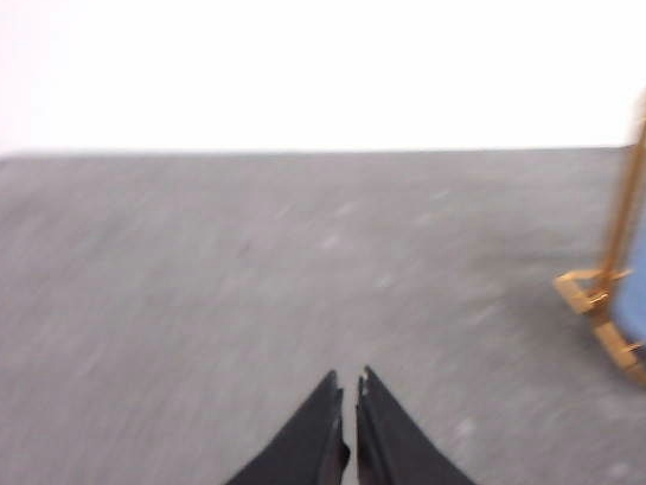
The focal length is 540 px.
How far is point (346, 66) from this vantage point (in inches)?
26.68

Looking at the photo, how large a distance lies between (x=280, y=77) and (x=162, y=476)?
0.522 m

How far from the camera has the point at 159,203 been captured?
0.573m

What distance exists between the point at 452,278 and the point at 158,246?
0.259 m

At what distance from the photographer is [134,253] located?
47.8cm

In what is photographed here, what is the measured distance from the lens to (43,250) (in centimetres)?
48.3

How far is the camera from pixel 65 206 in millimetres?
565

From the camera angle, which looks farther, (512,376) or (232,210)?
(232,210)

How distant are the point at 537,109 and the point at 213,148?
16.93 inches

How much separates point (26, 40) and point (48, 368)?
0.477 metres

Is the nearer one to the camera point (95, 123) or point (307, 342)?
point (307, 342)

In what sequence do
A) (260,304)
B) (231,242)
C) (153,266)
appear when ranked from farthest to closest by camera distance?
(231,242) → (153,266) → (260,304)

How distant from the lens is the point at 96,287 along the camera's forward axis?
429mm

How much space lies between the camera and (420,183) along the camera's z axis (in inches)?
24.30

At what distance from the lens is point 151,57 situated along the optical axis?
0.671 m

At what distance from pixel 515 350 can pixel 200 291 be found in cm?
23.6

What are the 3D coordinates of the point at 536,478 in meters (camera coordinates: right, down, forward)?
(0.107, 0.118, 0.263)

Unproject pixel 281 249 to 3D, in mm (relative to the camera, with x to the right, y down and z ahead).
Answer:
(-37, 6, 479)

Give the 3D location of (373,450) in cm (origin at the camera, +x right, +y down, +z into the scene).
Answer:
(0.9, 3.5, 8.9)

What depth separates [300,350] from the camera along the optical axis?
14.01 inches

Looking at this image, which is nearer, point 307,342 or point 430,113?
point 307,342

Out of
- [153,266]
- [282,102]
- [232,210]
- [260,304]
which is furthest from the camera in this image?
[282,102]

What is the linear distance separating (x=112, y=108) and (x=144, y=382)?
47.2 cm
